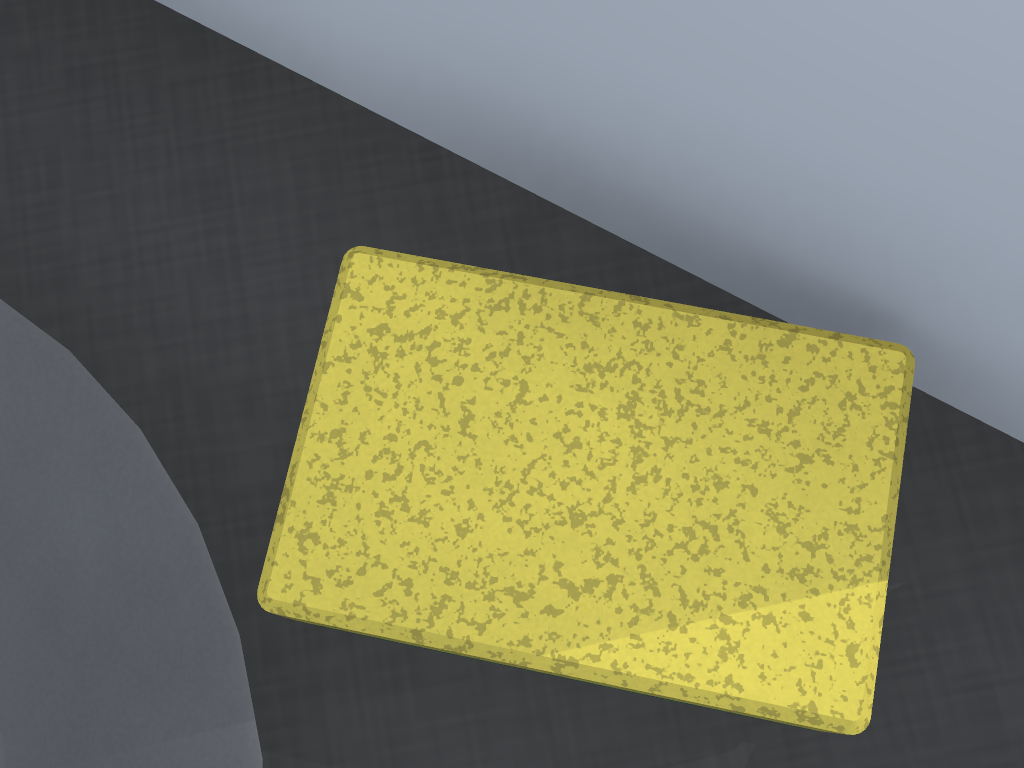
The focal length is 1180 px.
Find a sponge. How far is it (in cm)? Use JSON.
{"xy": [597, 488], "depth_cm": 18.2}
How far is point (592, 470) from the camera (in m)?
0.183
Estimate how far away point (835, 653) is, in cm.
17.4
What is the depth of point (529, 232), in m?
0.223
